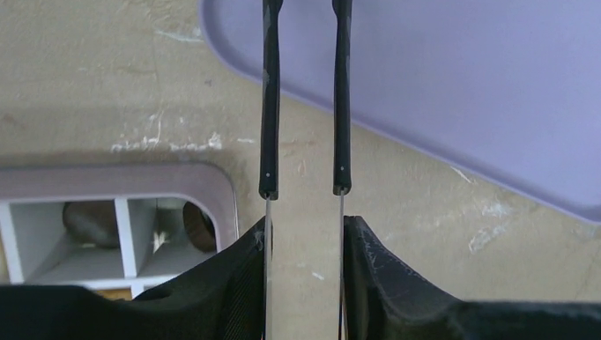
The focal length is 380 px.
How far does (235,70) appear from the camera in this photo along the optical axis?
20.3 centimetres

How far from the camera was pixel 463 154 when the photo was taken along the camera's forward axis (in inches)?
9.14

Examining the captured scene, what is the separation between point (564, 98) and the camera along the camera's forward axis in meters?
0.226

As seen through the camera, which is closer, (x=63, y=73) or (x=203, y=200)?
(x=203, y=200)

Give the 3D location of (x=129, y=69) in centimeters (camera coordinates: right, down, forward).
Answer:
(-9.3, -5.5, 21.3)

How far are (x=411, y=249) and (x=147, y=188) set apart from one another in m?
0.167

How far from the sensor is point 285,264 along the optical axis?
0.814 ft

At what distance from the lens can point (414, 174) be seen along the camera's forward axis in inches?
9.32

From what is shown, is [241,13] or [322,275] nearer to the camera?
[241,13]

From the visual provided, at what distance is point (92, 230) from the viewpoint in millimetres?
204

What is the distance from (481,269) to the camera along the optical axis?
0.257m

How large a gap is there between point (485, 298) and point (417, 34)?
0.190 m

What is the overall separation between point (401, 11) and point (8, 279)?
0.785 feet

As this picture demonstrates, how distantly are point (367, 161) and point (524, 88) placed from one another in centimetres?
10.9

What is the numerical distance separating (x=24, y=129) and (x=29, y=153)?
13mm

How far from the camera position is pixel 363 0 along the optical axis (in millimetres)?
207

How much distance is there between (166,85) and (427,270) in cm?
20.3

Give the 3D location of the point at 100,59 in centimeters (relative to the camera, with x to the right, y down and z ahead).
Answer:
(-10.7, -6.0, 21.1)

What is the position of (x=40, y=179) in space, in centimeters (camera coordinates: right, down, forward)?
(-12.9, 0.5, 20.1)

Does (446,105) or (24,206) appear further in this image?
(446,105)

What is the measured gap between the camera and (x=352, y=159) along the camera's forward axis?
0.762ft
